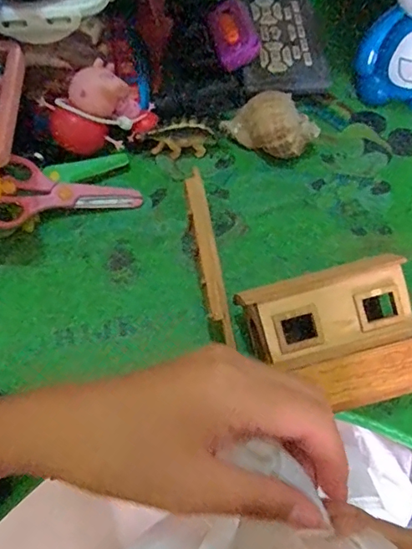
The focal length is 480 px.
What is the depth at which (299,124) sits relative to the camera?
0.409m

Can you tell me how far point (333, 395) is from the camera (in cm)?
28.7

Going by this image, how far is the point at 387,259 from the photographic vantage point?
309 millimetres

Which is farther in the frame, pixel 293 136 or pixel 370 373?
pixel 293 136

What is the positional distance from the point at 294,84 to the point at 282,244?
0.152 m

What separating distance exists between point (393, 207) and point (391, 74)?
12.1 centimetres

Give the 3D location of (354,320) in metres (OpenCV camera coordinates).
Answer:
(0.092, 0.029, 0.296)

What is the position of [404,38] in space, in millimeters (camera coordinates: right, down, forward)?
(170, -201, 423)

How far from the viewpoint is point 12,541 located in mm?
828

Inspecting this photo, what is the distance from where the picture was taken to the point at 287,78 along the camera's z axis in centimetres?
44.9

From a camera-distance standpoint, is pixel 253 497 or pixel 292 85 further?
pixel 292 85

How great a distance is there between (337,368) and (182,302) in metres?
0.150

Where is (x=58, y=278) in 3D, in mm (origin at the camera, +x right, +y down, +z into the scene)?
(-118, 4, 391)

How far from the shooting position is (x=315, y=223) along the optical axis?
1.357ft

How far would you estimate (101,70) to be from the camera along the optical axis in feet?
1.280

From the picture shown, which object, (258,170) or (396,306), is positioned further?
(258,170)

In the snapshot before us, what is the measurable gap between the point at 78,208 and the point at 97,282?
6.4 cm

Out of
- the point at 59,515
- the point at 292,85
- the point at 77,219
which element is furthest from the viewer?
the point at 59,515

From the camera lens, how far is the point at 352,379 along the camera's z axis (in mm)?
289

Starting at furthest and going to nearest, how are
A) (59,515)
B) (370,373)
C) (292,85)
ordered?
(59,515) → (292,85) → (370,373)

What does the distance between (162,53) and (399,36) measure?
209 mm

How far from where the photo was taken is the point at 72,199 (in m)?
0.399

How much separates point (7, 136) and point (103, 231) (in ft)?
0.324
